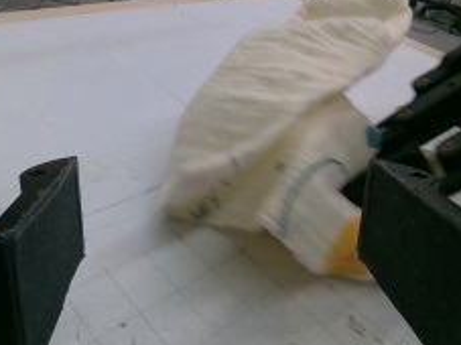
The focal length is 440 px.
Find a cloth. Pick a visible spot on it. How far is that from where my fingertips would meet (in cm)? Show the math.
Where the fingertips would meet: pixel (219, 191), depth: about 11.2 cm
Cloth: pixel (269, 147), depth: about 18.7 cm
Ahead = object depth - fingertip depth = 18.7 - 11.2 = 7.5 cm
Right of the fingertips: about 2.8 cm
Down from the fingertips: about -1.4 cm
Straight-line distance = sqrt(ahead^2 + right^2 + down^2) = sqrt(7.5^2 + 2.8^2 + (-1.4)^2) = 8.1 cm
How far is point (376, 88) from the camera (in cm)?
38.1
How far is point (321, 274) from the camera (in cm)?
20.0
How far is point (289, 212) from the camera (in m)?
0.18
